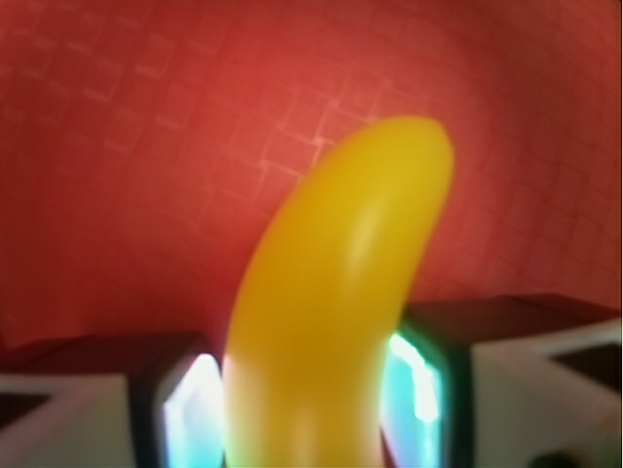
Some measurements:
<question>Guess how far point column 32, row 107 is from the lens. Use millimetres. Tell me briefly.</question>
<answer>Maybe 63 mm.</answer>
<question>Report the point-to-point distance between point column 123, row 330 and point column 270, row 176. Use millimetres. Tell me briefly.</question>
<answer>I get 44 mm.</answer>
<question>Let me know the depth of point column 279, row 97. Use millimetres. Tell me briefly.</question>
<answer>It's roughly 65 mm from the lens.</answer>
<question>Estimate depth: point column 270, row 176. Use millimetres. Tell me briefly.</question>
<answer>Its depth is about 65 mm.</answer>
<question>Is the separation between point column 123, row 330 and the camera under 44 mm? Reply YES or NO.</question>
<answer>NO</answer>
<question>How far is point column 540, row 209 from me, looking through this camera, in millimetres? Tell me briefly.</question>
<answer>Point column 540, row 209 sits about 67 mm away.</answer>
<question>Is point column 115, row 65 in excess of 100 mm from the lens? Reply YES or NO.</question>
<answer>NO</answer>
